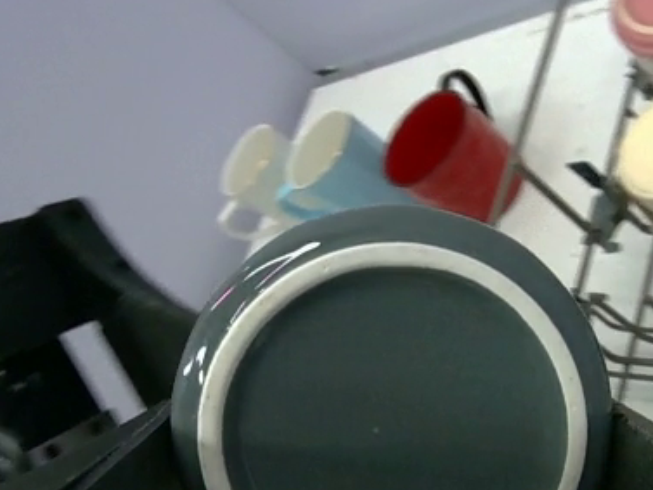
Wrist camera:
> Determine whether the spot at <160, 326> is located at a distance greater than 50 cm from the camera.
no
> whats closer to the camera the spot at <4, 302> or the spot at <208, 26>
the spot at <4, 302>
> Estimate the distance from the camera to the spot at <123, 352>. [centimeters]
approximately 26.2 cm
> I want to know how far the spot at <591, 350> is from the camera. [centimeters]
approximately 11.4 cm
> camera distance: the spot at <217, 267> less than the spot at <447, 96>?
no
